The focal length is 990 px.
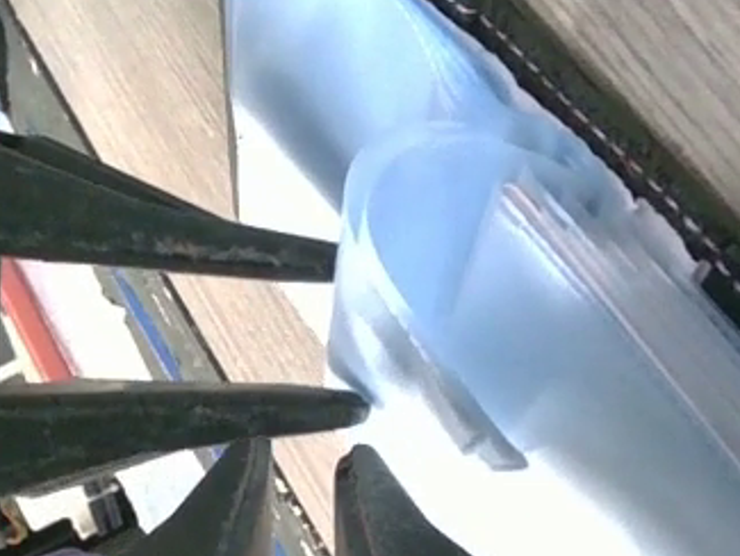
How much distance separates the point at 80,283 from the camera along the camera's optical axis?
1.744ft

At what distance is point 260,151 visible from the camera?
7.18 inches

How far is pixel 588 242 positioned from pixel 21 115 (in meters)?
0.393

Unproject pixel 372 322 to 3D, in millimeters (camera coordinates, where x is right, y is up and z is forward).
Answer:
(0, -7, 142)

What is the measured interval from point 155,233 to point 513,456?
0.205 feet

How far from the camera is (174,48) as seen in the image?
235mm

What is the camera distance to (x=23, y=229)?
141mm

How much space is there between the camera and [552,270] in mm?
116

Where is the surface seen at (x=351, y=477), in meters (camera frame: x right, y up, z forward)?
(-0.002, -0.025, 0.123)

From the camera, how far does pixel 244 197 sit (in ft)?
0.662

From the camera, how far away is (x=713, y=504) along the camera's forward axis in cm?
10.9

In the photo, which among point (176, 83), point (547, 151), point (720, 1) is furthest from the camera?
point (176, 83)

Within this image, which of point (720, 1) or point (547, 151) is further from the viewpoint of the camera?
point (547, 151)

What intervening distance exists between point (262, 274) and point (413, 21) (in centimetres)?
5.0

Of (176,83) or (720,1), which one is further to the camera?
(176,83)

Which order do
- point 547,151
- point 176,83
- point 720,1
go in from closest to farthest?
point 720,1, point 547,151, point 176,83

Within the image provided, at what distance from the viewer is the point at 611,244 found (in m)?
0.111

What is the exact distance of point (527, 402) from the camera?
5.01 inches

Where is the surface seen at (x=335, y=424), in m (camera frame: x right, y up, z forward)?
(-0.006, -0.025, 0.163)

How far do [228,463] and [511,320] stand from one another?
1.63 inches

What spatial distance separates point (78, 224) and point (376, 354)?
48 mm

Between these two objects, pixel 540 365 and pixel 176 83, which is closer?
pixel 540 365

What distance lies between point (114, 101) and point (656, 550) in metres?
0.234
